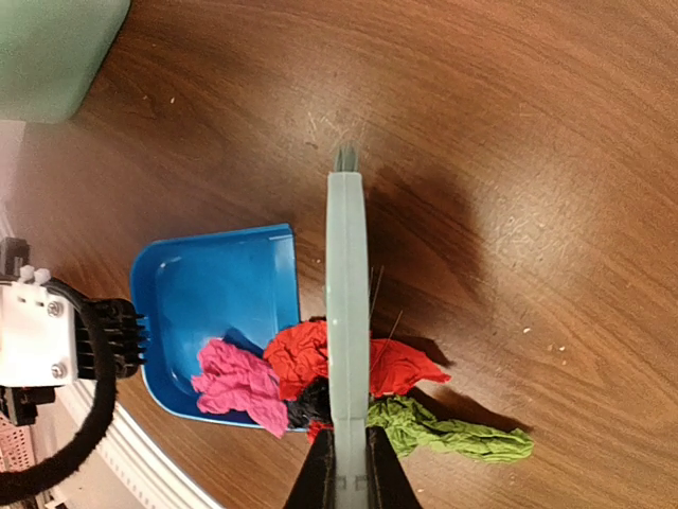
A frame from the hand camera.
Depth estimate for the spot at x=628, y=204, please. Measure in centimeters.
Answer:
13.7 cm
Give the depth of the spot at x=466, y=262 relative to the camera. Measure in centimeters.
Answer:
17.0 cm
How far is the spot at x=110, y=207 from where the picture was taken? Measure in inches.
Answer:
10.8 in
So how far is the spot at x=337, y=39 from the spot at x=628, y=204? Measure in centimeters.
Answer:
18.2 cm
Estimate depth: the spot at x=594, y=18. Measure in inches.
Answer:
5.2 in
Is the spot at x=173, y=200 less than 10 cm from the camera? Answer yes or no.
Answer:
no
